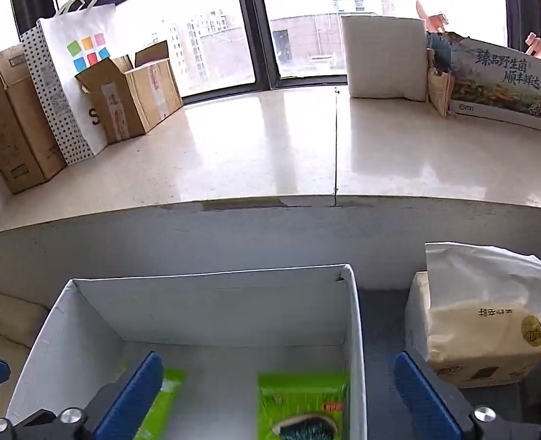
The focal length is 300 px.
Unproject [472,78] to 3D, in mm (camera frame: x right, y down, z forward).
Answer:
(353, -273, 398)

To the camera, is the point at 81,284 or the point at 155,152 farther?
the point at 155,152

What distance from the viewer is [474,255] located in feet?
0.606

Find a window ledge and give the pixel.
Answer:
[280,148]

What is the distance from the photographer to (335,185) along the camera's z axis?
29.2 centimetres

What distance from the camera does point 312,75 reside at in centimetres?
73.2

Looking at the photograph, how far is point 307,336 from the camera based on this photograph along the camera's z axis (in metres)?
0.259

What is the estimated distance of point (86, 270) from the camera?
0.442 meters

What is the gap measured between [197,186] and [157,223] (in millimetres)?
66

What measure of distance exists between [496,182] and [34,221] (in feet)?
2.277

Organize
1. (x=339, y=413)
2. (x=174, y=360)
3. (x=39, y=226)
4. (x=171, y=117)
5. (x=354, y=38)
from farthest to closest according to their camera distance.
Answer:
(x=171, y=117)
(x=354, y=38)
(x=39, y=226)
(x=174, y=360)
(x=339, y=413)

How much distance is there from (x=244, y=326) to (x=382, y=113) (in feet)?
1.358

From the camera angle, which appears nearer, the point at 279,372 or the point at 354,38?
the point at 279,372

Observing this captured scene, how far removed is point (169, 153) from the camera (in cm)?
46.9

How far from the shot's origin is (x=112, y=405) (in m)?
0.066

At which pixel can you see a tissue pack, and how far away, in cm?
(478,327), 18.5 cm

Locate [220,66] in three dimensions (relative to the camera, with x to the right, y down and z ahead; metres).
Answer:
(-0.141, -0.442, 0.757)

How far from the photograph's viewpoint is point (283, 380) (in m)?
0.250

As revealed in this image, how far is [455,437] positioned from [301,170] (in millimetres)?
298
